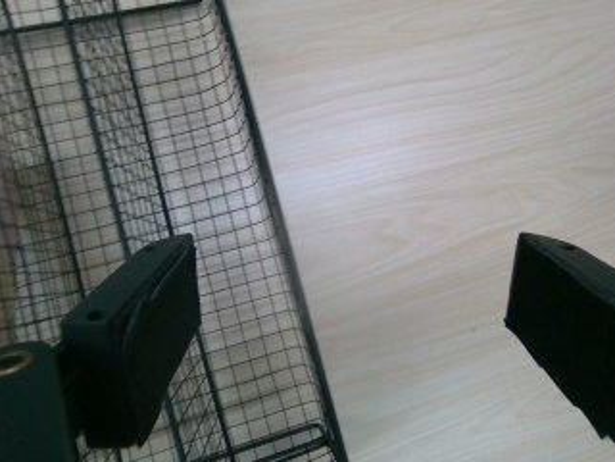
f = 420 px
Distance of the surface at x=343, y=68 from the lens? I need it in inches. Return JSON.
Answer:
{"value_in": 14.0}
is the surface at x=256, y=54 closer than 30 inches to the camera
Return JSON.
Answer:
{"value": true}
What is the distance between the camera and the surface at x=531, y=174? I need it in inches. Return JSON.
Answer:
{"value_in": 14.5}
Distance between the surface at x=343, y=68 and the surface at x=516, y=353 please
I need it in inches. Return JSON.
Answer:
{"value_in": 11.2}
the depth at the surface at x=516, y=353? I need it in inches. Return JSON.
Answer:
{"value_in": 13.8}
Please estimate how far the surface at x=135, y=124 lies from the surface at x=577, y=370. I need it in inches. Return JSON.
Answer:
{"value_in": 13.0}
The surface at x=135, y=124 vs the surface at x=577, y=370: is the first one nearer the camera? Return JSON.
Answer:
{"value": false}
